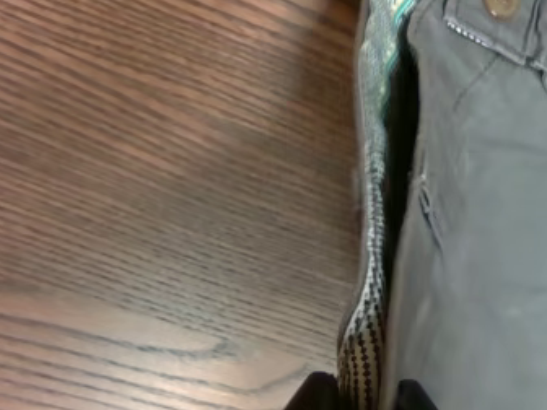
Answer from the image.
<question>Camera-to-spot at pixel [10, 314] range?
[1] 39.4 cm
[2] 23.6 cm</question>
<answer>2</answer>
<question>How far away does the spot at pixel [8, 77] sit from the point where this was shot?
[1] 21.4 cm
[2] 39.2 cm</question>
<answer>1</answer>
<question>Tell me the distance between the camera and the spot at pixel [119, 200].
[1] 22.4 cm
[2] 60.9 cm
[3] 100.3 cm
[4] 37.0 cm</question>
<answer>1</answer>
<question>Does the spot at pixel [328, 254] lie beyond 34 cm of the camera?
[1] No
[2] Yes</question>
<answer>1</answer>
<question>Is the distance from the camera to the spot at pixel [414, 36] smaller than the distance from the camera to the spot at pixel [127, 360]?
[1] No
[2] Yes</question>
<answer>2</answer>
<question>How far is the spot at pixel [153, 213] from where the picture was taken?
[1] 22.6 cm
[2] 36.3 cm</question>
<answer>1</answer>
